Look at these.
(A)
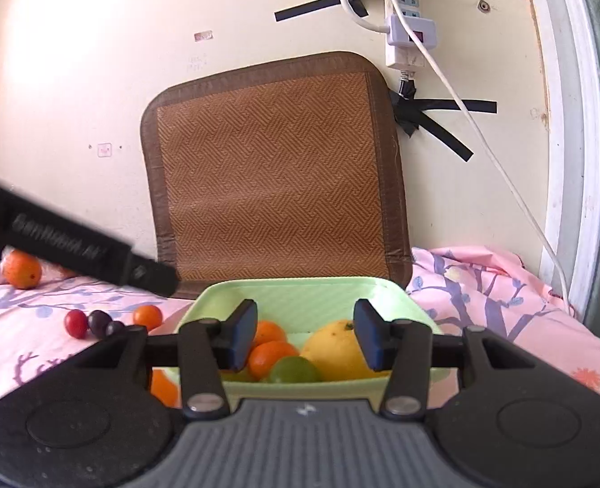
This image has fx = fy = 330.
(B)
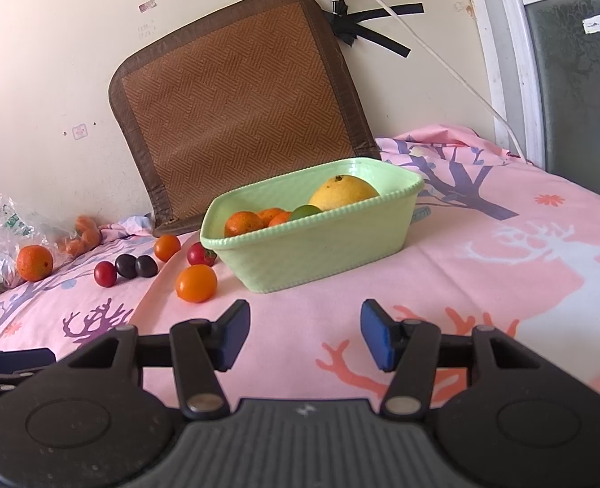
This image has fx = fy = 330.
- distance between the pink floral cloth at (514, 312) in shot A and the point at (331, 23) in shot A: 45.2 cm
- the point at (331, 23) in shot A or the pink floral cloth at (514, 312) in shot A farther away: the point at (331, 23) in shot A
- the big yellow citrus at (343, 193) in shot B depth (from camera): 24.2 cm
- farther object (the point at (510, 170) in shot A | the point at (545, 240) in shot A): the point at (510, 170) in shot A
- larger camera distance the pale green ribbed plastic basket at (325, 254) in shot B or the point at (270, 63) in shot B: the point at (270, 63) in shot B
